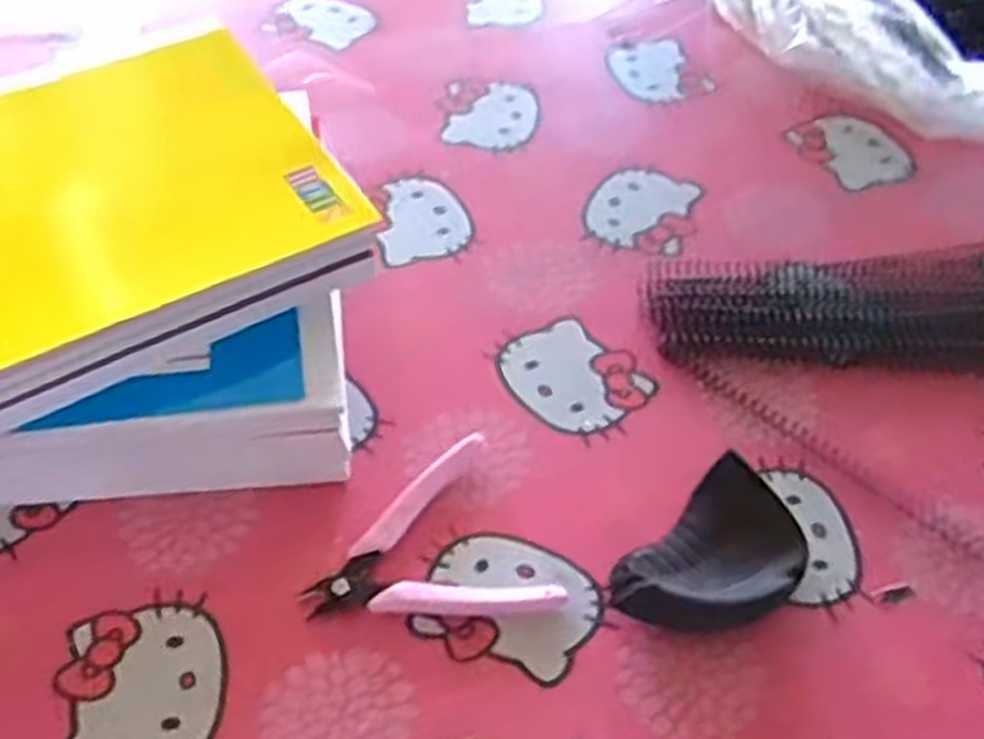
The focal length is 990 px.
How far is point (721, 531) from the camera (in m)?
0.465
